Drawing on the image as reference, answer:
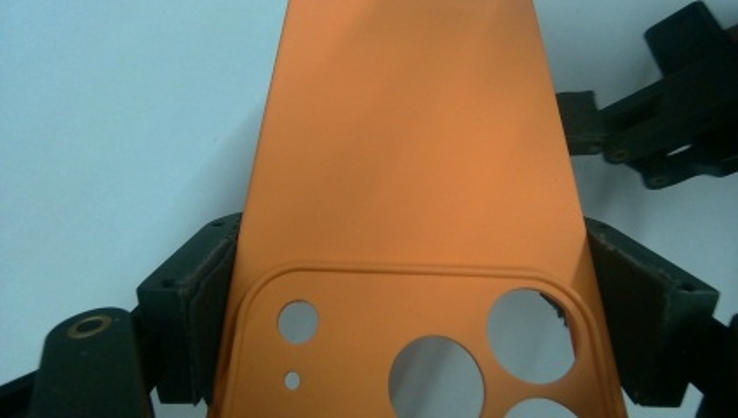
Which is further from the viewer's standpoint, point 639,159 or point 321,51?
point 639,159

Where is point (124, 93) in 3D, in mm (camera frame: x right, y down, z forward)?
(-131, -62, 201)

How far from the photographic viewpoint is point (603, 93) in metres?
0.210

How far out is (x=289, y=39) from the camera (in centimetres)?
9.2

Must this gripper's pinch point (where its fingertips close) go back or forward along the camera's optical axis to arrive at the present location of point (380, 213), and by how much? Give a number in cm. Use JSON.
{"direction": "back", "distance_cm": 3.9}

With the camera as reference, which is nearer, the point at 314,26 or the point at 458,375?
the point at 314,26

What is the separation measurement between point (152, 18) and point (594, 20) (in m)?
0.269

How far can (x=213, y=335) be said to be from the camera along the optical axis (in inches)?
2.67

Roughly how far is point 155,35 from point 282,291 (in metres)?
0.217

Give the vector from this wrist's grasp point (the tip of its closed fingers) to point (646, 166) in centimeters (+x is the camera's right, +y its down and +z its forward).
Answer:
(9.4, -2.4, 2.7)

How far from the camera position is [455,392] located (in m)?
0.148

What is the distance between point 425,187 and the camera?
76 millimetres

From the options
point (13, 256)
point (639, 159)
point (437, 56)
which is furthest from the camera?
point (13, 256)

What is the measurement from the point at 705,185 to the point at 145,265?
27.2 centimetres

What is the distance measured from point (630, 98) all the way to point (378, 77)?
0.096 meters

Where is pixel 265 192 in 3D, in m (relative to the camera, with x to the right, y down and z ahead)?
(-0.021, -0.003, 0.077)

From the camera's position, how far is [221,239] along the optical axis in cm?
7.5

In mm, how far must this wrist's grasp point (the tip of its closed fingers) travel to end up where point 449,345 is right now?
68

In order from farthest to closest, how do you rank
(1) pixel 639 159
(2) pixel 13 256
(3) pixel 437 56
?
(2) pixel 13 256
(1) pixel 639 159
(3) pixel 437 56

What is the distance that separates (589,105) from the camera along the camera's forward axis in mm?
135

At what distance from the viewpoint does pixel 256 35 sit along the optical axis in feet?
0.720

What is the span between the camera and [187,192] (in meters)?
0.178

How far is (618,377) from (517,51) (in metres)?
0.073

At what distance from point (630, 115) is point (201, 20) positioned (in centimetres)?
22.7

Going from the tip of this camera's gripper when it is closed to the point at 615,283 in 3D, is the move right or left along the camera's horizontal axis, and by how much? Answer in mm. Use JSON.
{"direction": "right", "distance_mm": 35}

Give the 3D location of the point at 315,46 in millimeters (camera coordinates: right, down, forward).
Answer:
(-13, -39, 91)
